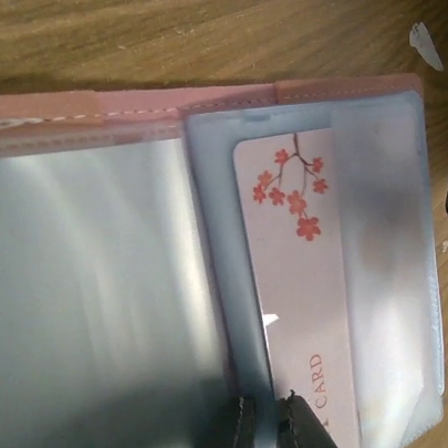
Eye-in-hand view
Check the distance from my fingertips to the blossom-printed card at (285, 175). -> ~5.4cm
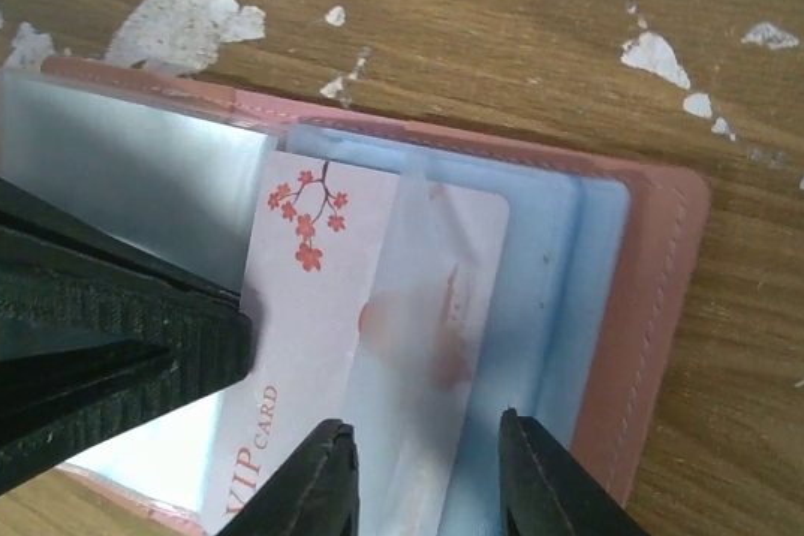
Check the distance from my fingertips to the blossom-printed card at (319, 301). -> ~3.9cm
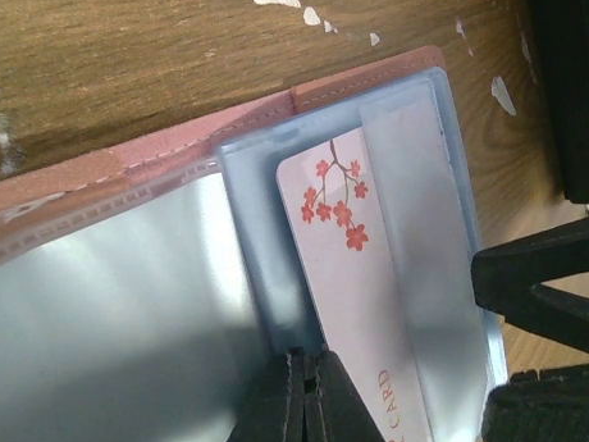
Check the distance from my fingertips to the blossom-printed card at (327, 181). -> ~3.9cm
